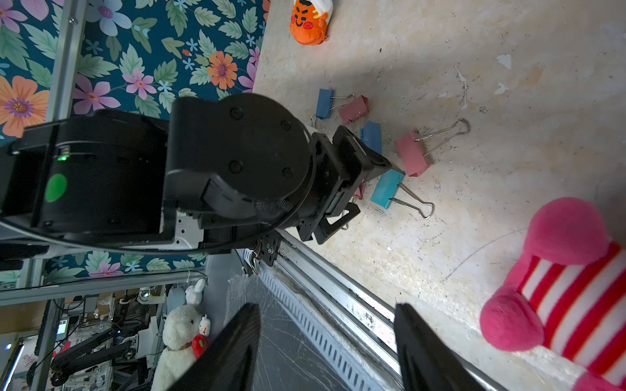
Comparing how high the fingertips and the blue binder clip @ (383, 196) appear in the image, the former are lower.
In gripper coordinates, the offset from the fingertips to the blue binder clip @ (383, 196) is 7.9 cm right, 5.0 cm down and 19.9 cm forward.
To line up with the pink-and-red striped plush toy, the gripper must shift right.
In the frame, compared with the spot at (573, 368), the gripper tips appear higher.
